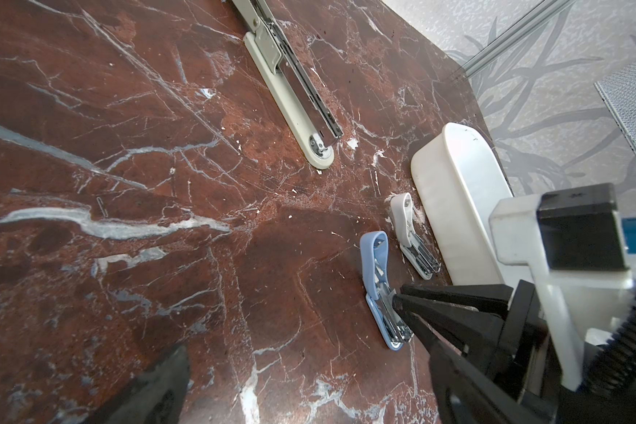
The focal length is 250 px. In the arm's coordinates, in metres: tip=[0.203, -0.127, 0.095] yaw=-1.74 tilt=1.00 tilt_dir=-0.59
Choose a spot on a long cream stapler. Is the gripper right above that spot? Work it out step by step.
Long cream stapler: pixel (292, 98)
Going straight down, the gripper lands at: (231, 347)
Offset right in the picture ≈ 0.033 m
Offset up in the picture ≈ 0.218 m
Picture right, in the arm's axes = (cos(yaw), sin(yaw)) = (cos(-1.74), sin(-1.74)) = (-0.168, -0.986)
Picture up, in the arm's axes = (-sin(yaw), cos(yaw)) = (0.986, -0.168)
Move = offset right × picture right + offset up × picture up = 0.033 × (-0.168, -0.986) + 0.218 × (0.986, -0.168) = (0.209, -0.069) m
Target = tip + move = (0.203, -0.127) + (0.209, -0.069) = (0.412, -0.196) m
Distance to move = √(0.209² + (-0.069)²) = 0.220 m
Lined up (within 0.02 m)? 0.220 ≥ 0.02, so no
